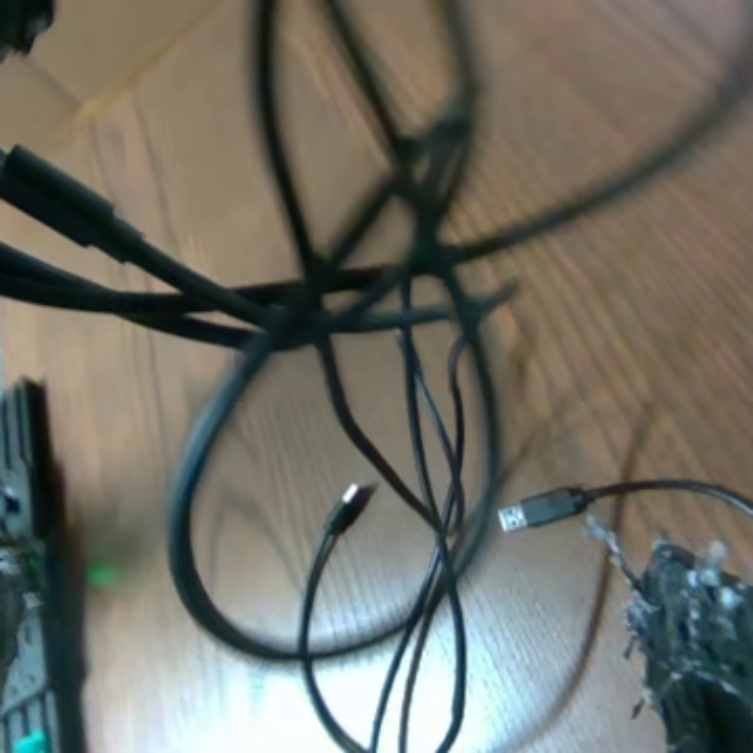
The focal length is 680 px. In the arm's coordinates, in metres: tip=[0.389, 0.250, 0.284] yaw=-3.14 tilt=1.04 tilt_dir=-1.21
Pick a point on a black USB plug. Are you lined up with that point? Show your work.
Black USB plug: pixel (567, 500)
Going straight down, the gripper lands at: (632, 717)
Gap right in the image ≈ -0.010 m
Gap up in the image ≈ 0.103 m
Image right, in the arm's axes = (cos(yaw), sin(yaw)) = (cos(-3.14), sin(-3.14)) = (-1.000, -0.002)
Image up, in the arm's axes = (-sin(yaw), cos(yaw)) = (0.002, -1.000)
Move = gap right × image right + gap up × image up = -0.010 × (-1.000, -0.002) + 0.103 × (0.002, -1.000) = (0.010, -0.103) m
New position = tip + move = (0.389, 0.250) + (0.010, -0.103) = (0.399, 0.147) m
Distance to move = √(0.010² + (-0.103)²) = 0.103 m
Lined up (within 0.02 m)? 0.103 ≥ 0.02, so no
